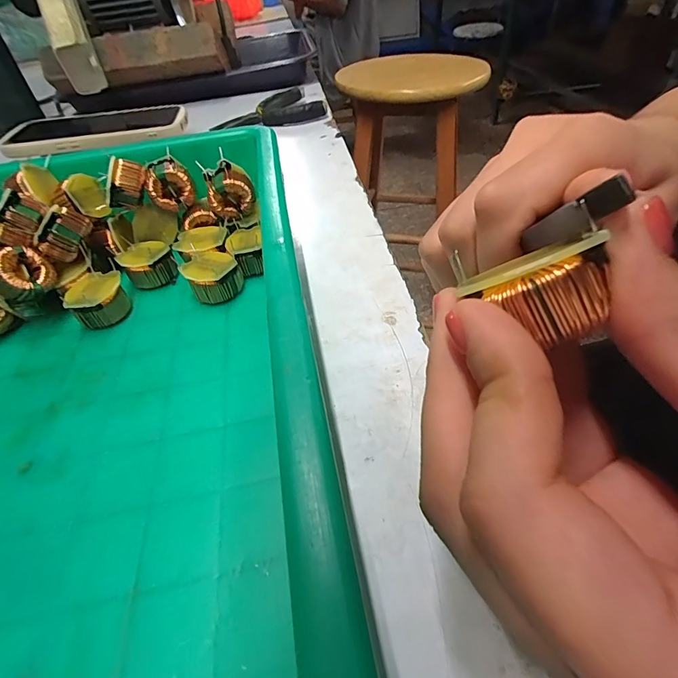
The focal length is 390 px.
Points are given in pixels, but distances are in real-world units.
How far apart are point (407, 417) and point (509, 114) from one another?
111.21 inches

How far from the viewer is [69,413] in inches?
6.88

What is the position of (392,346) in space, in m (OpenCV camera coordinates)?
(0.026, 0.003, 0.188)

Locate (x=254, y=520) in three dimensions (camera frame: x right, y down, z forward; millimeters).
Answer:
(-29, 62, 135)

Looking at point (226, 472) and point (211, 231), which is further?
point (211, 231)

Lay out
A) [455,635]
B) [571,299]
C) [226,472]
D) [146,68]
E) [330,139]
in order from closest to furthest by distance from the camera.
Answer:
[571,299], [455,635], [226,472], [330,139], [146,68]

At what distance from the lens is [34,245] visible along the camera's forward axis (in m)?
0.208

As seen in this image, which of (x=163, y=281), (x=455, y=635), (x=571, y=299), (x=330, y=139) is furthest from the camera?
(x=330, y=139)

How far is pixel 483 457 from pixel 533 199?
84 millimetres

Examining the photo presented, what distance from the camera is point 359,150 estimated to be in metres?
0.764

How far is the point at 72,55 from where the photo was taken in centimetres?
41.6

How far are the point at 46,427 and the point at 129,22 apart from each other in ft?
2.075

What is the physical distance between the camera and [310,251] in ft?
0.843

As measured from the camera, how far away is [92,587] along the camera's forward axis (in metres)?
0.125

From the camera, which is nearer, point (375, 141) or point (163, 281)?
point (163, 281)

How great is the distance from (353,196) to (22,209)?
0.208 meters

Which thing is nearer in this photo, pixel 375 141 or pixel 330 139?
pixel 330 139

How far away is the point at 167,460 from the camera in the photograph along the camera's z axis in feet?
0.507

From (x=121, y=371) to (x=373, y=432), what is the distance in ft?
0.414

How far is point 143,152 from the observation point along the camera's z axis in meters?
0.244

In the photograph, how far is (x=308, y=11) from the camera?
1.821m

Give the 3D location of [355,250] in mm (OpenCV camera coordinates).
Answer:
(11, -57, 251)

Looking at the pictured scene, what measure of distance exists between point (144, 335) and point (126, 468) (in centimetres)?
7.9
